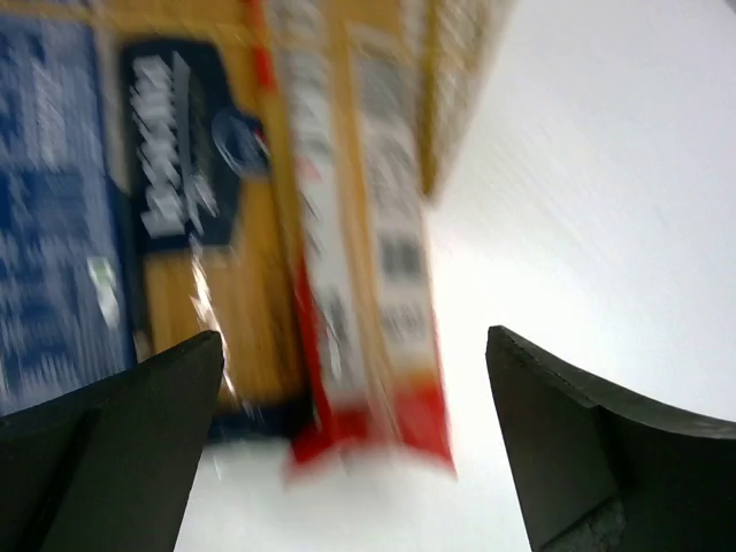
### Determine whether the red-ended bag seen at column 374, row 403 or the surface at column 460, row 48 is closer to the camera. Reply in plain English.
the red-ended bag seen at column 374, row 403

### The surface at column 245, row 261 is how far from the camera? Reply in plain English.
Approximately 19.5 cm.

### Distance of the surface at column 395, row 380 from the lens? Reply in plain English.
The depth is 19.1 cm.

